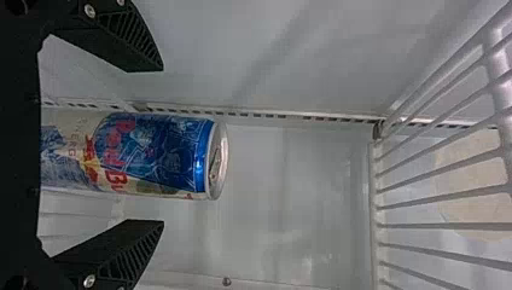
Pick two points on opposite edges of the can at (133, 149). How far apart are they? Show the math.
True span ≈ 4.7 cm
Opposite edges: (130, 192), (137, 114)
Span in the image = √((137 − 130)² + (192 − 114)²) = 78 px
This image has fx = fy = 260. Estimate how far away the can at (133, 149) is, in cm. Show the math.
Distance from the camera = focal length × true span / span in the image = 260 × 4.7 / 78 = 15.7 cm
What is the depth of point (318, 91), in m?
0.243
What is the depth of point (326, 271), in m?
0.284
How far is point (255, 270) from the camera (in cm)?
28.9
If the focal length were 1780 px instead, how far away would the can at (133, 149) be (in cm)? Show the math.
Distance from the camera = focal length × true span / span in the image = 1780 × 4.7 / 78 = 107.3 cm
